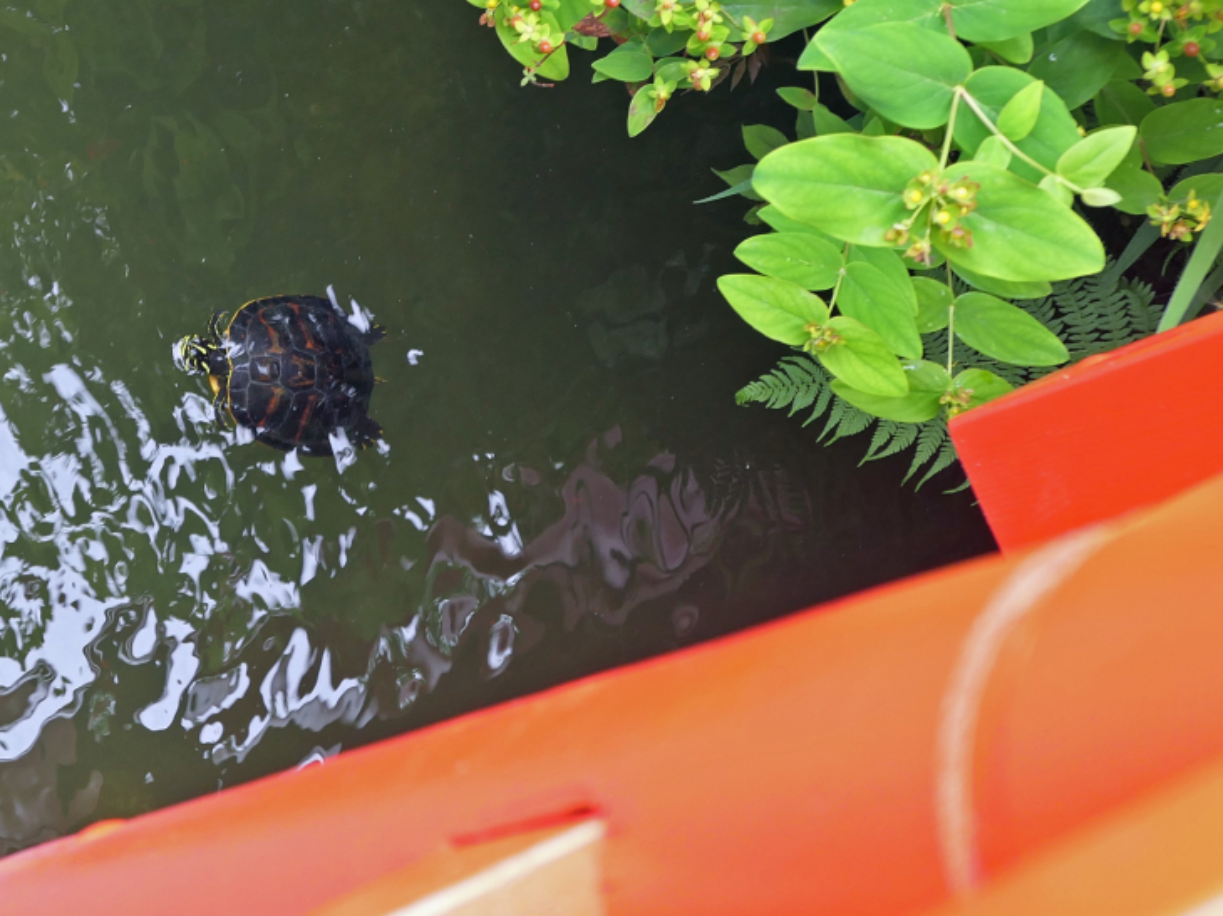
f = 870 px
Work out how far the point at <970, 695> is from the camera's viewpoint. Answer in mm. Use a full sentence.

The point at <970, 695> has a depth from the camera of 269 millimetres.

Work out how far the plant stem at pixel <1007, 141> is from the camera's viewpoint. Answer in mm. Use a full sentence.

The plant stem at pixel <1007, 141> has a depth from the camera of 394 millimetres.

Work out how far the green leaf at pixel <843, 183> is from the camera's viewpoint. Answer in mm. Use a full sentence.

The green leaf at pixel <843, 183> has a depth from the camera of 392 millimetres.

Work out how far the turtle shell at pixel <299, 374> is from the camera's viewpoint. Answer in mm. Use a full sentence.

The turtle shell at pixel <299, 374> has a depth from the camera of 982 millimetres.

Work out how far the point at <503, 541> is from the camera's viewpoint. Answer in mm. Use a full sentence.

The point at <503, 541> has a depth from the camera of 896 millimetres.

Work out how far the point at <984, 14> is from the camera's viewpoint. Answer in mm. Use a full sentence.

The point at <984, 14> has a depth from the camera of 402 millimetres.

